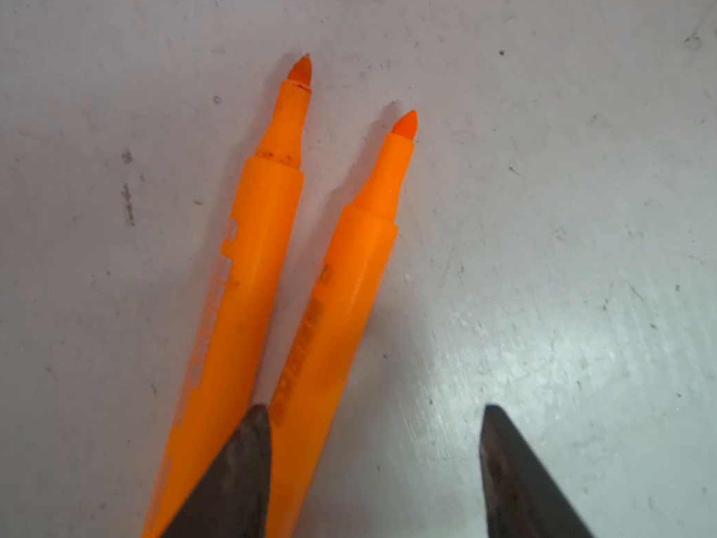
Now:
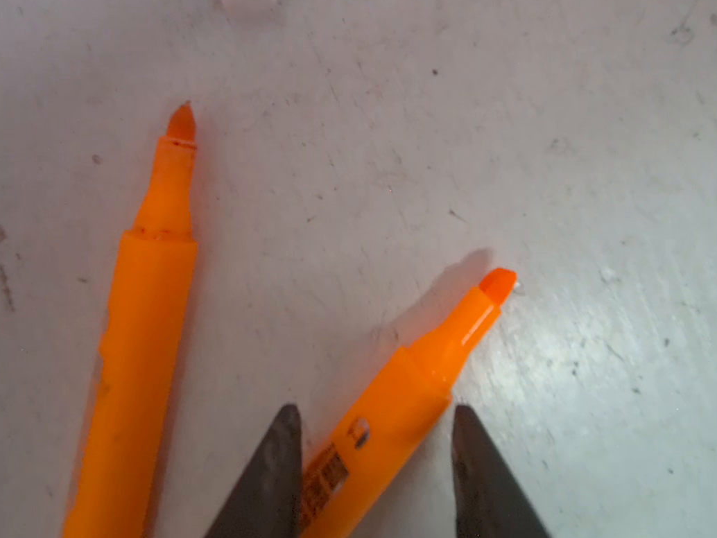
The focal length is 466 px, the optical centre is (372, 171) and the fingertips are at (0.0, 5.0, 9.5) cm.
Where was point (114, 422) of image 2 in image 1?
[239, 313]
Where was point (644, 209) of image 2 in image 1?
[662, 178]
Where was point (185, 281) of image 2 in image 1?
[297, 203]
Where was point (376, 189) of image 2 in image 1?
[451, 144]
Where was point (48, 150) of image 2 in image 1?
[175, 87]
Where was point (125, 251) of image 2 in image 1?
[252, 171]
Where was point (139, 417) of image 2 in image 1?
[258, 312]
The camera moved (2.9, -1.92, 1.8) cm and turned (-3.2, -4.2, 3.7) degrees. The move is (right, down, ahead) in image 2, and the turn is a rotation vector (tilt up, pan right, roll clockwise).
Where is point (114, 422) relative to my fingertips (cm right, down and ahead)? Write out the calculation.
In image 1: (239, 313)
Lens distortion: small
Corrected for the turn = (239, 313) rotated by (3.2, 4.2, -3.7) degrees = (285, 290)
Disparity in x = 285 - 114 = 171 px
Pixels from centre = 285 - 372 = -87 px
Depth = (focal length * move right - pixels from centre * move ahead) / disparity = (466 * 2.9 - (-87) * 1.8) / 171 = (1351.4 - (-156.6)) / 171 = 1508 / 171 = 8.8 cm
Right of the camera ~ -4.9 cm
Down from the camera ~ 4.5 cm
Offset = (right, down, depth) - fingertips = (-4.9, 4.5, 8.8) - (0.0, 5.0, 9.5) = (-4.9, -0.5, -0.7) cm
Is that point where the fingertips would close? maybe
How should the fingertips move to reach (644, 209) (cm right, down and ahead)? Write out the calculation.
In image 1: (662, 178)
Lens distortion: small
Corrected for the turn = (662, 178) rotated by (3.2, 4.2, -3.7) degrees = (711, 131)
Disparity in y = 131 - 209 = -78 px
Pixels from centre = 131 - 171 = -40 px
Depth = (focal length * move down - pixels from centre * move ahead) / disparity = (466 * (-1.92) - (-40) * 1.8) / (-78) = (-894.72 - (-72)) / (-78) = -822.72 / (-78) = 10.5 cm
Right of the camera = (x - centre x) * depth / focal length = (644 - 372) * 10.5 / 466 = 6.1 cm
Down from the camera = (y - centre y) * depth / focal length = (209 - 171) * 10.5 / 466 = 0.9 cm
Offset = (right, down, depth) - fingertips = (6.1, 0.9, 10.5) - (0.0, 5.0, 9.5) = (6.1, -4.1, 1.0) cm
Is that point where the fingertips would close? no
